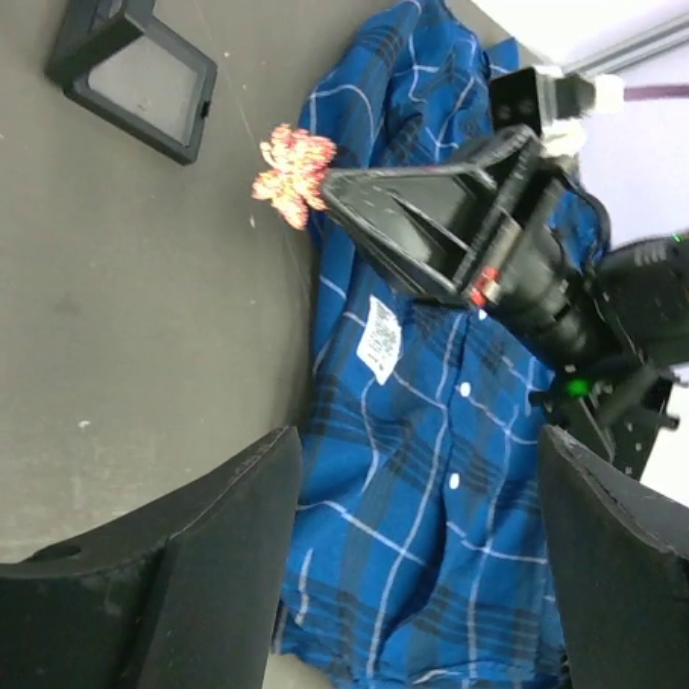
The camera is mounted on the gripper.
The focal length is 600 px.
<question>Robot, how far are your fingertips from the garment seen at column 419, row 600, in millimeters?</question>
<answer>around 323 millimeters</answer>
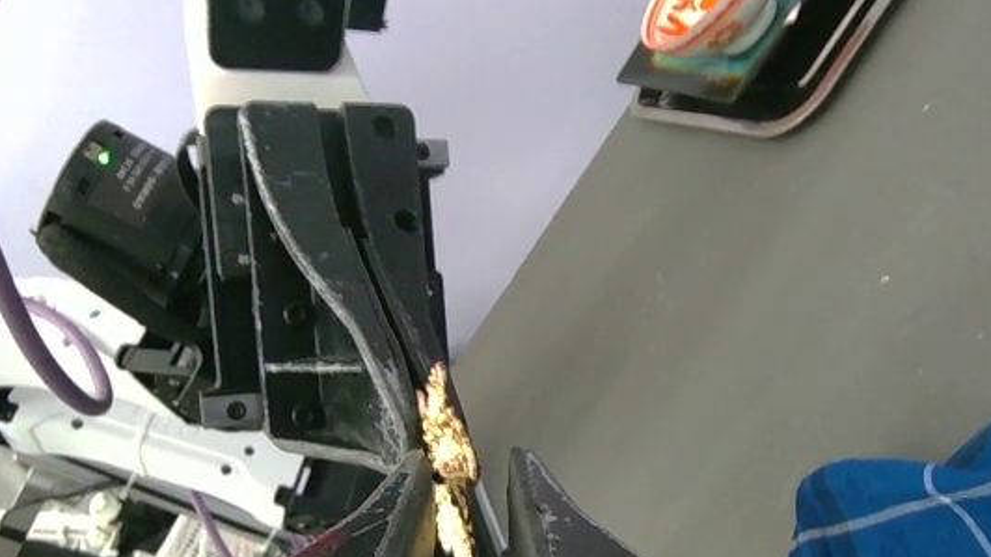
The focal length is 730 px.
<question>Robot, how far are your fingertips from the garment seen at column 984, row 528, in millimeters?</question>
<answer>around 201 millimeters</answer>
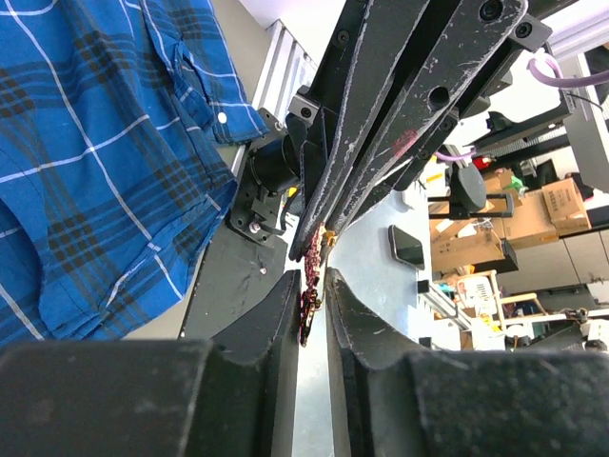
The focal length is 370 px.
<question>Robot, how far are your fingertips from the garment seen at column 121, row 90, in millimeters?</question>
<answer>around 276 millimeters</answer>
